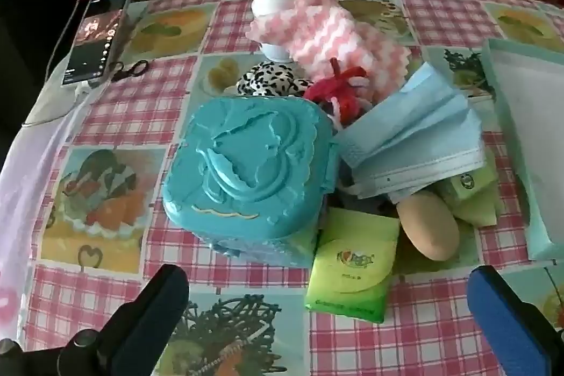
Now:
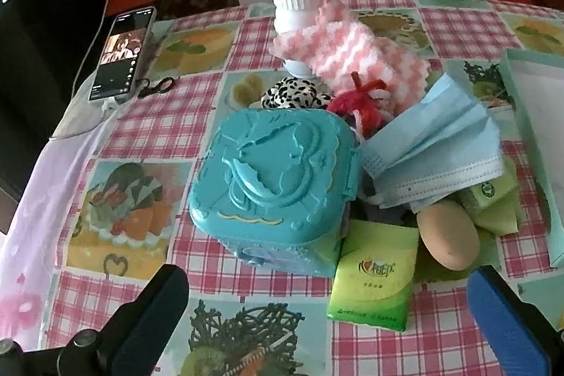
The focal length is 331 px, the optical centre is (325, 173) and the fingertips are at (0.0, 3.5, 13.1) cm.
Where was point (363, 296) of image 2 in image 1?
[341, 287]
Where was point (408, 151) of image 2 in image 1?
[388, 141]
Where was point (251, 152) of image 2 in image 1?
[226, 142]
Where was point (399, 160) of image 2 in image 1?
[378, 150]
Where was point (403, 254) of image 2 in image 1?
[382, 245]
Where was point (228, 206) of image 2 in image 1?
[203, 199]
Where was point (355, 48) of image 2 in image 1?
[335, 33]
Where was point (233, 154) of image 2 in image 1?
[207, 144]
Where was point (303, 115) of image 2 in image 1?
[280, 103]
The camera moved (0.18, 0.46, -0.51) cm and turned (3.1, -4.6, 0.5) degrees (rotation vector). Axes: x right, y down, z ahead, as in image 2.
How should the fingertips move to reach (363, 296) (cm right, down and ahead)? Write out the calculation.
Same point in image 1: (341, 287)
Lens distortion: small
With the camera's turn undone = (341, 287) rotated by (-3.1, 4.6, -0.5) degrees = (370, 308)
Shift in y = 308 - 296 = 12 px
Pixels from centre = 308 - 173 = 135 px
Depth = (focal length × move down - pixels from centre × move ahead) / shift = (331 × 0.46 - 135 × (-0.51)) / 12 = (152.26 - (-68.85)) / 12 = 221.11 / 12 = 18.4 cm
Right of the camera ≈ 2.2 cm
Down from the camera ≈ 7.2 cm
Offset = (right, down, depth) - fingertips = (2.2, 7.2, 18.4) - (0.0, 3.5, 13.1) = (2.2, 3.7, 5.3) cm
Between the fingers? no
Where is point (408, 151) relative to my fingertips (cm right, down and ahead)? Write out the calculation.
Same point in image 1: (388, 141)
Lens distortion: small
With the camera's turn undone = (388, 141) rotated by (-3.1, 4.6, -0.5) degrees = (416, 158)
Shift in x = 416 - 408 = 8 px, too small to triangulate
Depth by eye ≈ 19.7 cm
Right of the camera ≈ 5.1 cm
Down from the camera ≈ -1.4 cm
Offset = (right, down, depth) - fingertips = (5.1, -1.4, 19.7) - (0.0, 3.5, 13.1) = (5.1, -4.9, 6.6) cm
Between the fingers? no
